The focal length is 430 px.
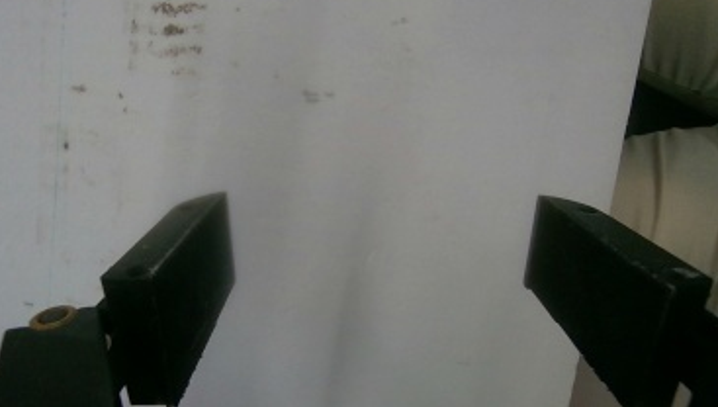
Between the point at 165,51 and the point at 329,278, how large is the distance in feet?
0.486

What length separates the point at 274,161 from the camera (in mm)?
223

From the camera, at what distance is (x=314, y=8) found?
0.216 metres

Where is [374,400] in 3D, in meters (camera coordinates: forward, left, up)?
(0.233, -0.008, -0.108)

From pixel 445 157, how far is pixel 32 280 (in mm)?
238

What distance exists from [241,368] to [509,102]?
202 mm

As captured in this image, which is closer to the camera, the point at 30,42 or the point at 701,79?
the point at 30,42

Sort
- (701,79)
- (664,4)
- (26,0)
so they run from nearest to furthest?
(26,0) < (664,4) < (701,79)

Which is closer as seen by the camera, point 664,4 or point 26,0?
point 26,0

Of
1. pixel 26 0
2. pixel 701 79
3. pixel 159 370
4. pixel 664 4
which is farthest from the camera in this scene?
pixel 701 79

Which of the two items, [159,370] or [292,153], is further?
[292,153]

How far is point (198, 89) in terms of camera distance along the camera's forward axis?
220 mm

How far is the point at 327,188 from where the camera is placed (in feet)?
0.734

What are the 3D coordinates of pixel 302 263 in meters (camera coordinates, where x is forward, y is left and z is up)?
(0.227, 0.031, -0.032)

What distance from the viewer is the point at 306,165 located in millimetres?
223

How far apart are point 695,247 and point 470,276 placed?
0.220 metres

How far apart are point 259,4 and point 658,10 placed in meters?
0.329

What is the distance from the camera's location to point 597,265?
3.29 inches

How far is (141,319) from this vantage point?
6.5 centimetres

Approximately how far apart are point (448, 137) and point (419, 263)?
6.7 cm

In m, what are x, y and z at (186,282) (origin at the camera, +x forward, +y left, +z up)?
(0.075, 0.031, -0.014)

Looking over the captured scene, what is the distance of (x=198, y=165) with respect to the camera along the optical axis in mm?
223

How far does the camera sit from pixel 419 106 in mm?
220
